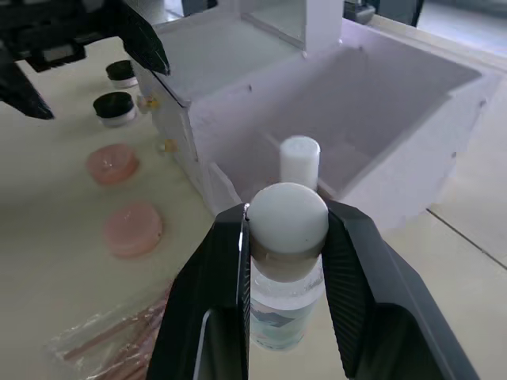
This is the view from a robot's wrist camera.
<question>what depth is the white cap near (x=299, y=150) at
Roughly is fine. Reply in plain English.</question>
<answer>Its depth is about 182 mm.</answer>
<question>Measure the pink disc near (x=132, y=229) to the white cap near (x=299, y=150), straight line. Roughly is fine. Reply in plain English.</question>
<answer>I'd say 183 mm.</answer>
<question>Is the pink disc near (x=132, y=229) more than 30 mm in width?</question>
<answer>yes</answer>
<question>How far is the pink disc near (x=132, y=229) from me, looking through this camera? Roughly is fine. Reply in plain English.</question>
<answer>Somewhere near 285 mm.</answer>
